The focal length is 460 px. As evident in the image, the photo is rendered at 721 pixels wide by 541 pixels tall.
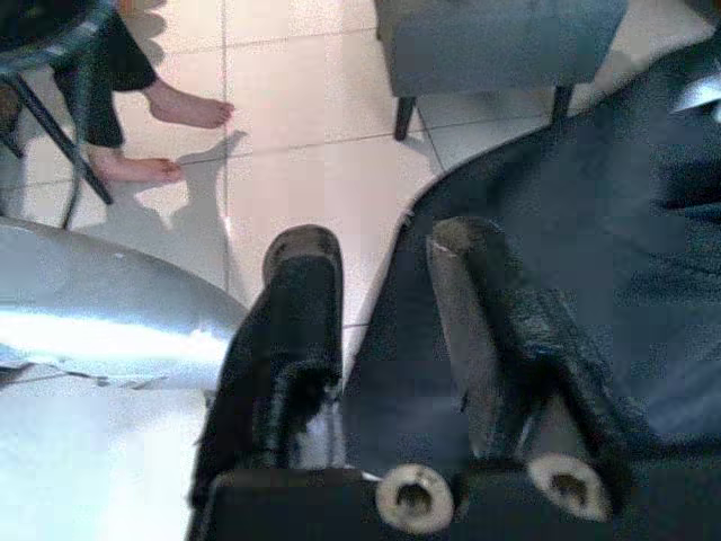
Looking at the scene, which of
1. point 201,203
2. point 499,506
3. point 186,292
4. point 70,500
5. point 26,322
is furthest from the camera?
point 201,203

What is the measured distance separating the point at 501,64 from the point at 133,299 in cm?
89.5

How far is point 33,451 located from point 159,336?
73.3 cm

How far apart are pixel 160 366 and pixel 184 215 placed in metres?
0.751

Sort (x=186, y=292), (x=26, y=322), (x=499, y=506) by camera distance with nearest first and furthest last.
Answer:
(x=499, y=506), (x=26, y=322), (x=186, y=292)

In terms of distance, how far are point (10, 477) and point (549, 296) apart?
1.028 meters

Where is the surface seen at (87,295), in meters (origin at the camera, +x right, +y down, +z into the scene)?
(-0.165, 0.019, 0.270)

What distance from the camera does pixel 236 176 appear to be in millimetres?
1056

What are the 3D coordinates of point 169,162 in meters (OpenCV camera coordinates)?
(-0.447, -0.237, 1.050)

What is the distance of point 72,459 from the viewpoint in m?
0.795

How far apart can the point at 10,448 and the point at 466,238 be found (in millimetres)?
1029

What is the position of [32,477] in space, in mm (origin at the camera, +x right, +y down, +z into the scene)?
(-574, 372, 784)

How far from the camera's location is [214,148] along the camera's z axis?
110.4 centimetres

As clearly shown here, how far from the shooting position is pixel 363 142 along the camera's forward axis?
1.097 m

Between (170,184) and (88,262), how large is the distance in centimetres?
84.0

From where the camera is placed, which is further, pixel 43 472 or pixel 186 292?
pixel 43 472

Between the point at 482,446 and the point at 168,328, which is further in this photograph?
the point at 168,328

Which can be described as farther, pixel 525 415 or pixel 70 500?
pixel 70 500

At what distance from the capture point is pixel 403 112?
40.73 inches

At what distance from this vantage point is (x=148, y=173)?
40.57 inches

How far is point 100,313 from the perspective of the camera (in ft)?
0.900

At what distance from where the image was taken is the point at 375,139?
43.41 inches

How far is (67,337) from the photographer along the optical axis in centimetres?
26.5
